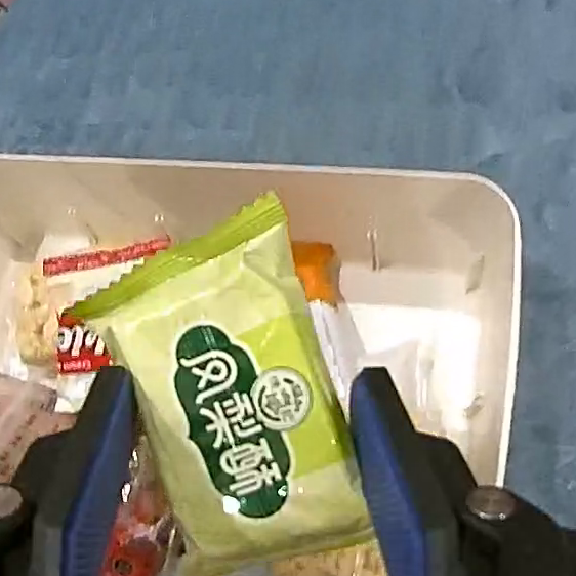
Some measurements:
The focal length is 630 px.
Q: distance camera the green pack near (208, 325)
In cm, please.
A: 12.0 cm
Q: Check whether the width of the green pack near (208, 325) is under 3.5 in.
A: yep
